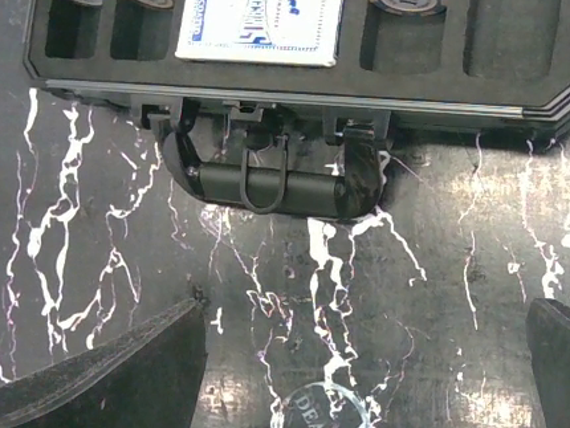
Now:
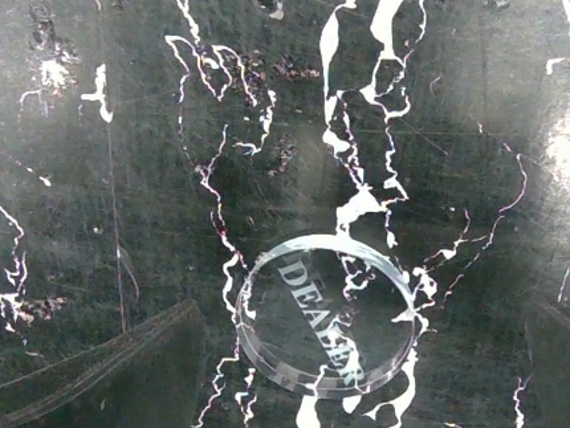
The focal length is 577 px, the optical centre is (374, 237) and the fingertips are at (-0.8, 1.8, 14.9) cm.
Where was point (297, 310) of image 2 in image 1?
[305, 426]
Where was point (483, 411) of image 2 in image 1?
out of view
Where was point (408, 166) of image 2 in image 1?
[355, 339]
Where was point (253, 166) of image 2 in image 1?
[284, 348]
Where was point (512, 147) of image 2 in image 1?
[402, 323]
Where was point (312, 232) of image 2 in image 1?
[313, 381]
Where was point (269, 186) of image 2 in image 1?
[292, 358]
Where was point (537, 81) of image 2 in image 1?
[406, 289]
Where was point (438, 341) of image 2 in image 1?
out of view
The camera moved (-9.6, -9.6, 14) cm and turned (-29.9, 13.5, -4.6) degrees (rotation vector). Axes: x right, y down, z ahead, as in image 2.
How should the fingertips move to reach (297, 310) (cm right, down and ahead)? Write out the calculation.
In image 1: (305, 426)
Lens distortion: small
Corrected for the turn = (305, 426) rotated by (29.9, -13.5, 4.6) degrees = (158, 105)
Disparity in y = 105 − 310 = -205 px
Pixels from centre = 105 − 237 = -132 px
Depth = (focal length × move down − pixels from centre × move ahead) / disparity = (577 × (-9.6) − (-132) × 14) / (-205) = (-5539.2 − (-1848)) / (-205) = -3691.2 / (-205) = 18.0 cm
Right of the camera = (x − centre x) × depth / focal length = (297 − 374) × 18.0 / 577 = -2.4 cm
Down from the camera = (y − centre y) × depth / focal length = (310 − 237) × 18.0 / 577 = 2.3 cm
From the fingertips = (right, down, depth) − fingertips = (-2.4, 2.3, 18.0) − (-0.8, 1.8, 14.9) = (-1.6, 0.5, 3.1) cm
Between the fingers? no
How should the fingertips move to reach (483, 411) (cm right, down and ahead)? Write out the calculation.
In image 1: out of view, so can't triangulate
Depth by eye ≈ 20.3 cm
Right of the camera = (x − centre x) × depth / focal length = (483 − 374) × 20.3 / 577 = 3.8 cm
Down from the camera = (y − centre y) × depth / focal length = (411 − 237) × 20.3 / 577 = 6.1 cm
From the fingertips = (right, down, depth) − fingertips = (3.8, 6.1, 20.3) − (-0.8, 1.8, 14.9) = (4.6, 4.3, 5.4) cm
Between the fingers? no
